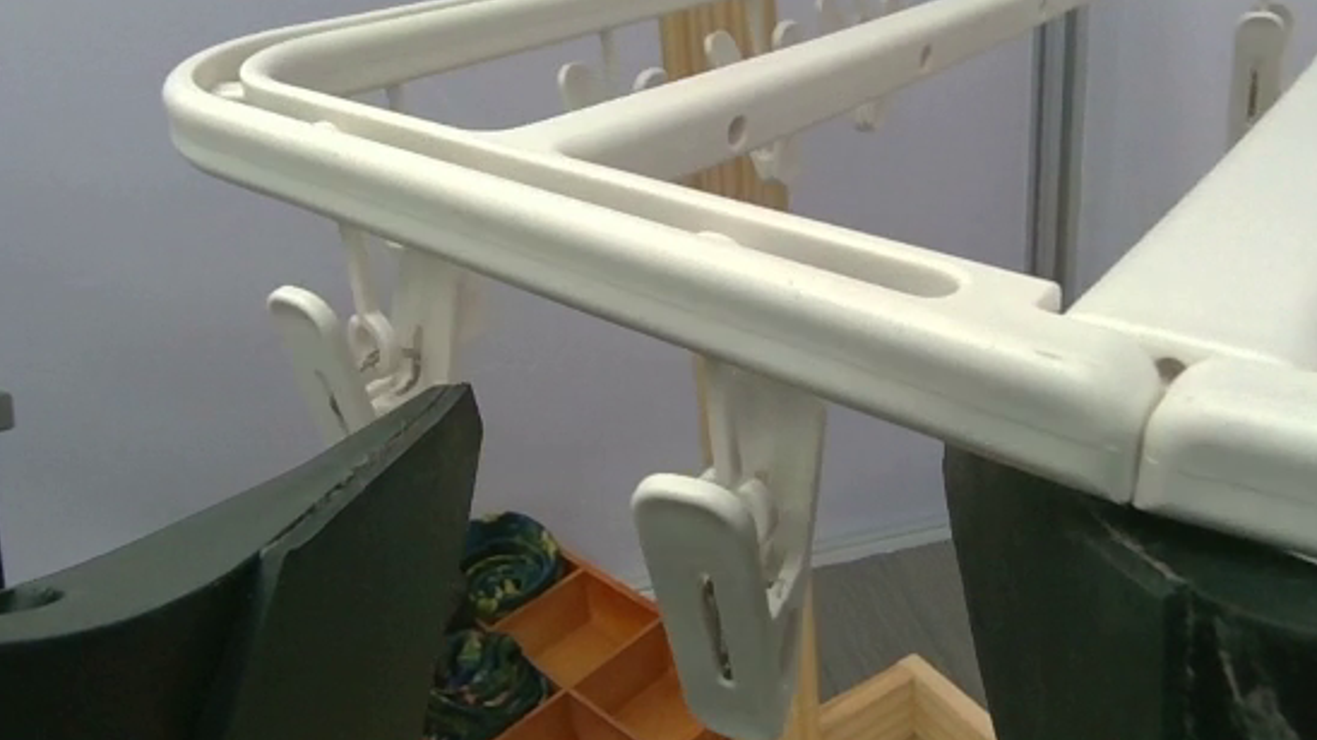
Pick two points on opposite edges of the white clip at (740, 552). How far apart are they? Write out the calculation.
True span ≈ 2.3 cm
Endpoints: (643, 543), (810, 559)
Span in pixels = √((810 - 643)² + (559 - 543)²) = 168 px
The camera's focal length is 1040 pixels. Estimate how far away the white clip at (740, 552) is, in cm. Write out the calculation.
Depth = focal length · true span / span in pixels = 1040 · 2.3 / 168 = 14.2 cm
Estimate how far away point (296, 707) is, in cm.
8.8
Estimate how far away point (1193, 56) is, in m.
0.649
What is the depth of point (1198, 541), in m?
0.089
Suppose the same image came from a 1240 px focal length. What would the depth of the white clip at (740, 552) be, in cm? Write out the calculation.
Depth = focal length · true span / span in pixels = 1240 · 2.3 / 168 = 17.0 cm
